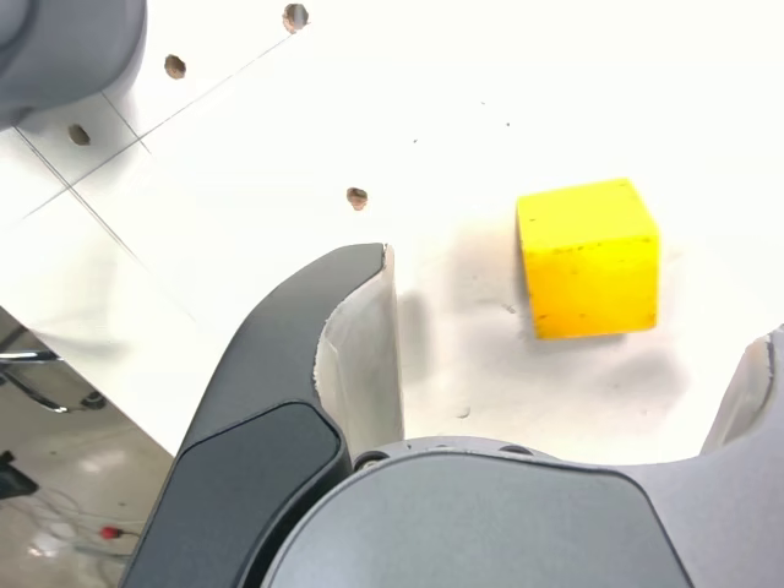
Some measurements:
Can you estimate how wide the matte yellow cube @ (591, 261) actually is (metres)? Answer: 0.042 metres
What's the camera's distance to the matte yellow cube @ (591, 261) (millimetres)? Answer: 156 millimetres
